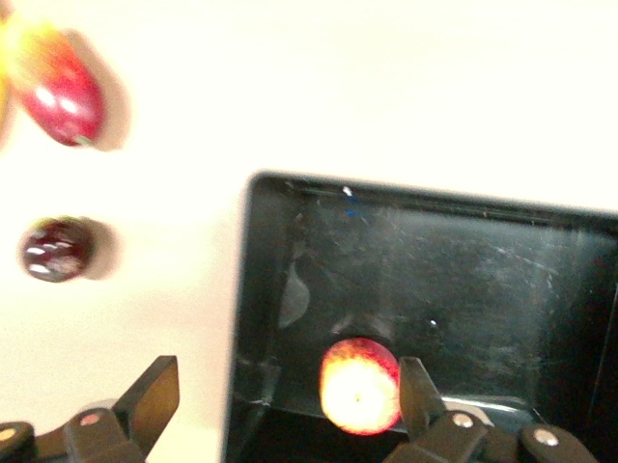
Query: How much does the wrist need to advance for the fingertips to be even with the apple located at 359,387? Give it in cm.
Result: ~12.3 cm.
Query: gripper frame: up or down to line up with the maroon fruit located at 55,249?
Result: Up.
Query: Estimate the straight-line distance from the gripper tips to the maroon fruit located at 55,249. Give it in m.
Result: ~0.285 m.
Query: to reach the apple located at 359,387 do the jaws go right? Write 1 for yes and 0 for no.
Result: 1
